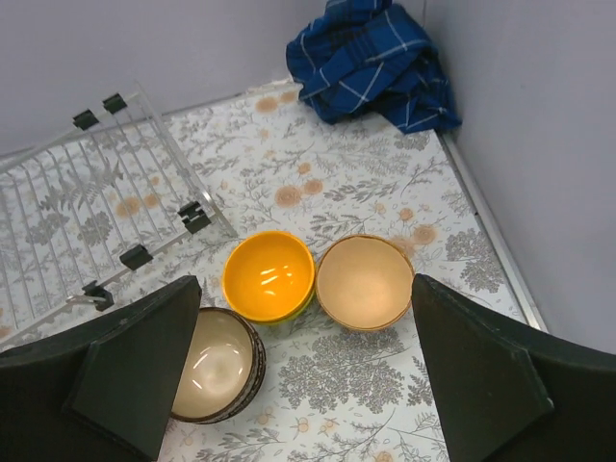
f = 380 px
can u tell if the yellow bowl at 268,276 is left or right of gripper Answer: Left
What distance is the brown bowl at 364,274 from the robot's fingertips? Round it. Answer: 31 cm
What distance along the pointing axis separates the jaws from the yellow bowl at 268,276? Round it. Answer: 18 cm
